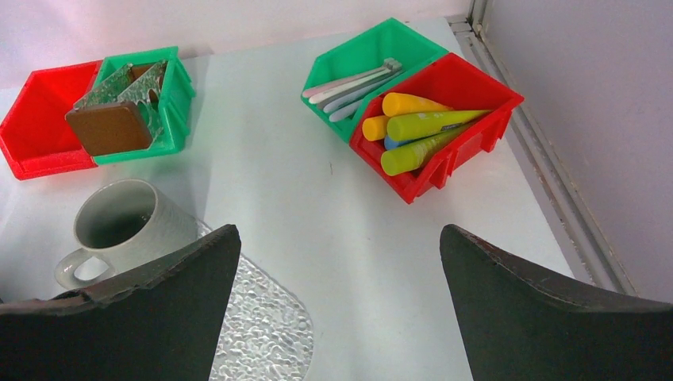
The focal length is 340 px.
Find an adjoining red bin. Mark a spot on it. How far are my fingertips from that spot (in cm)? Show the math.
Where the fingertips would meet: pixel (338, 231), depth ~ 14.9 cm
Adjoining red bin: pixel (449, 82), depth ~ 45.8 cm
Ahead = object depth - fingertip depth = 45.8 - 14.9 = 30.9 cm
Right of the fingertips ~ 14.9 cm
Down from the fingertips ~ -16.4 cm
Straight-line distance = sqrt(ahead**2 + right**2 + down**2) = sqrt(30.9**2 + 14.9**2 + (-16.4)**2) = 38.0 cm
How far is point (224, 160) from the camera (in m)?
0.501
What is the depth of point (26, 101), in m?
0.518
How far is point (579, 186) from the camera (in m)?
0.458
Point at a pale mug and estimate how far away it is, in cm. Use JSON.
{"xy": [127, 205], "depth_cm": 40.6}
